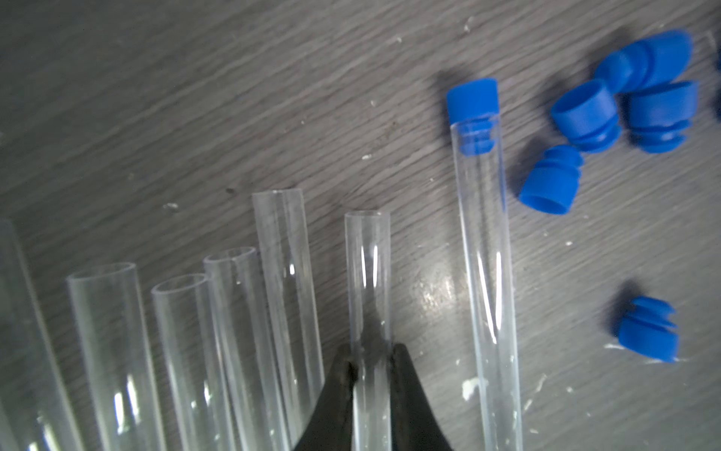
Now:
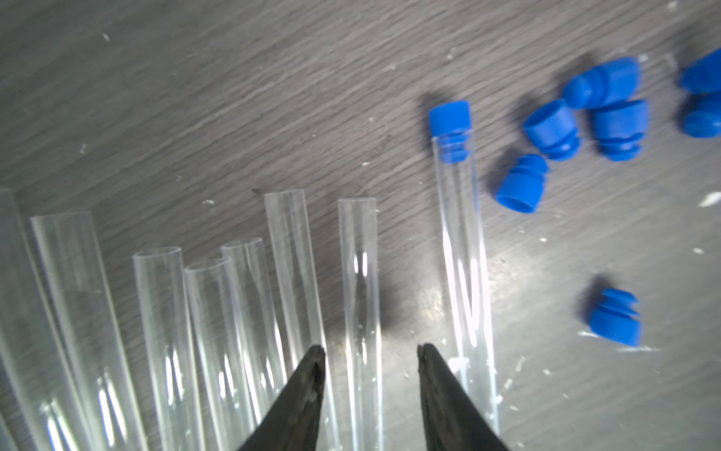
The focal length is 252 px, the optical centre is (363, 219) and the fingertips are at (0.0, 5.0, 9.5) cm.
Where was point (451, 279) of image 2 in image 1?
[467, 291]
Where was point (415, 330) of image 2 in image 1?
[425, 351]
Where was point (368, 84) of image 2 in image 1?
[369, 60]
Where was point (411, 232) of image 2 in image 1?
[420, 238]
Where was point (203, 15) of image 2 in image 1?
out of view
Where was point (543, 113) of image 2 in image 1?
[576, 96]
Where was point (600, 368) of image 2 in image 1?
[625, 382]
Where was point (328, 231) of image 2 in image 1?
[321, 239]
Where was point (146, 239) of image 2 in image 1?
[90, 253]
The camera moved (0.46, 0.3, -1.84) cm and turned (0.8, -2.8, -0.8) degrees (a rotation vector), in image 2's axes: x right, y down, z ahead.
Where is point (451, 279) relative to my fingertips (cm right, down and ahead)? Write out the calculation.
Match in image 1: (467, 291)
Lens distortion: small
Corrected for the turn = (467, 291) rotated by (-0.8, 2.8, 0.8) degrees = (481, 298)
Disparity in x = 481 - 451 = 30 px
Pixels from centre = 481 - 363 = 118 px
Depth = (focal length · move right - pixels from centre · move ahead) / disparity = (252 · 0.46 - 118 · (-1.84)) / 30 = (115.92 - (-217.12)) / 30 = 333.04 / 30 = 11.1 cm
Right of the camera = (x - centre x) · depth / focal length = (451 - 363) · 11.1 / 252 = 3.9 cm
Down from the camera = (y - centre y) · depth / focal length = (279 - 219) · 11.1 / 252 = 2.6 cm
From the fingertips = (right, down, depth) - fingertips = (3.9, 2.6, 11.1) - (0.0, 5.0, 9.5) = (3.9, -2.4, 1.6) cm
Would the fingertips close on that exact spot? no
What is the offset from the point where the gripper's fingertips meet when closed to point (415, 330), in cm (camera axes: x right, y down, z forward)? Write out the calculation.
Match in image 1: (425, 351)
Lens distortion: small
Corrected for the turn = (425, 351) rotated by (-0.8, 2.8, 0.8) degrees = (437, 358)
Disparity in y = 358 - 330 = 28 px
Pixels from centre = 358 - 219 = 139 px
Depth = (focal length · move down - pixels from centre · move ahead) / disparity = (252 · 0.3 - 139 · (-1.84)) / 28 = (75.6 - (-255.76)) / 28 = 331.36 / 28 = 11.8 cm
Right of the camera ≈ 2.5 cm
Down from the camera ≈ 4.9 cm
From the fingertips = (right, down, depth) - fingertips = (2.5, 4.9, 11.8) - (0.0, 5.0, 9.5) = (2.5, -0.1, 2.3) cm
Would the fingertips close on that exact spot? no
